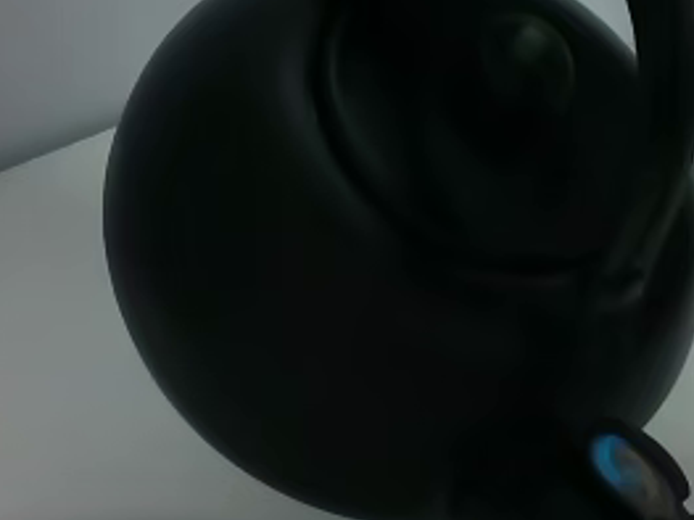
Seen from the camera, point x=225, y=413 lies at a depth of 30.2 cm.
The camera is separated from point x=650, y=331 by 30.3 cm.
Straight-line distance, point x=650, y=331 to point x=246, y=138: 8.4 cm.
In this image, the depth of point x=397, y=146 is roughly 29.1 cm.
In the real scene, point x=98, y=217 and point x=397, y=146 are separated by 31.8 cm, point to point.
How much farther point x=98, y=217 is than point x=246, y=138 from the camera: 29.9 cm.
